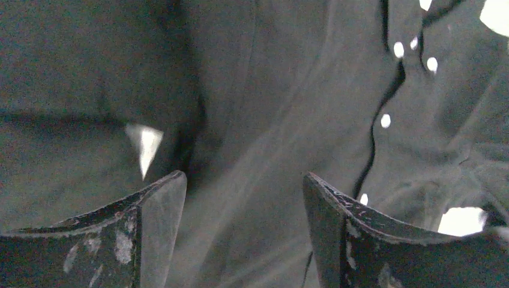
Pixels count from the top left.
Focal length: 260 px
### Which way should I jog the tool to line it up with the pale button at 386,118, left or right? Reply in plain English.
The lateral correction needed for the pale button at 386,118 is to the right.

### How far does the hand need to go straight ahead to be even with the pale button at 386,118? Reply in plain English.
For the fingertips to be even with the pale button at 386,118, the arm must advance 11.5 cm.

